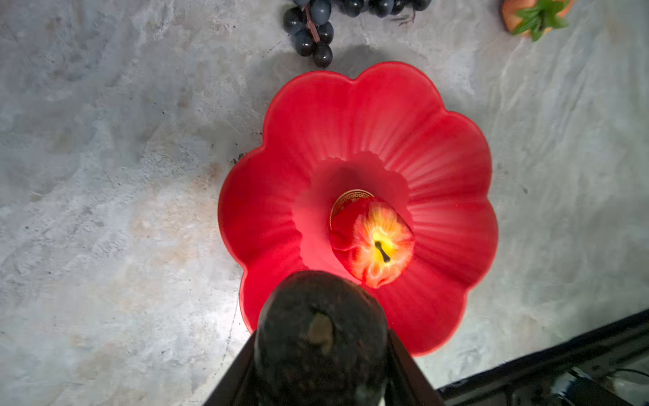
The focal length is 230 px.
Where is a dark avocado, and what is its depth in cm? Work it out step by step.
Location: (322, 326)
Opposite edges: (256, 338), (387, 338)
Size in the image = 387 - 256 = 131 px
Real size ≈ 4.3 cm
Distance from the camera = focal length * real size / size in the image = 230 * 4.3 / 131 = 7.5 cm
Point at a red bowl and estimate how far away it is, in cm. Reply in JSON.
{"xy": [352, 116], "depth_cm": 20.8}
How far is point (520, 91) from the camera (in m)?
0.277
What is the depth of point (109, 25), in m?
0.186
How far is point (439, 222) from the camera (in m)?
0.248
